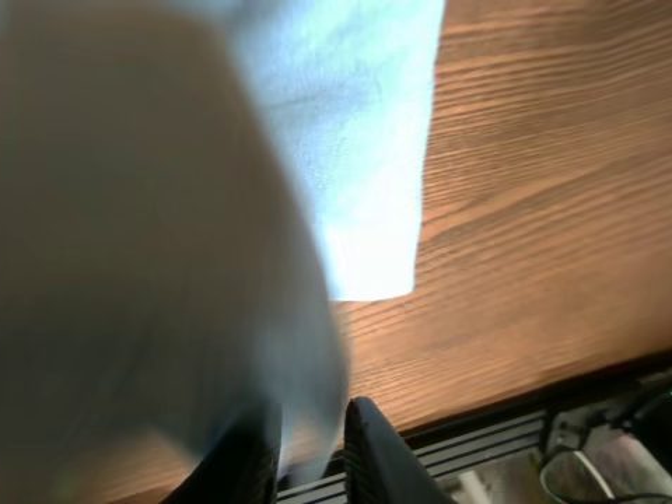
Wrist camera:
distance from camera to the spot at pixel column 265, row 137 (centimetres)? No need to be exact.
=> The camera is 19 centimetres from the spot at pixel column 265, row 137.
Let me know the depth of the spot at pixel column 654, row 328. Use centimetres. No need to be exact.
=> Around 38 centimetres.
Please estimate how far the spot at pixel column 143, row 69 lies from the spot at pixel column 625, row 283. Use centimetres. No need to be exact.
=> ~34 centimetres
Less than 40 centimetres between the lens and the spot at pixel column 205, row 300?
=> Yes
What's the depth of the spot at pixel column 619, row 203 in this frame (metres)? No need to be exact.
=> Roughly 0.29 metres.
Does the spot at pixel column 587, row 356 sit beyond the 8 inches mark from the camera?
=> Yes
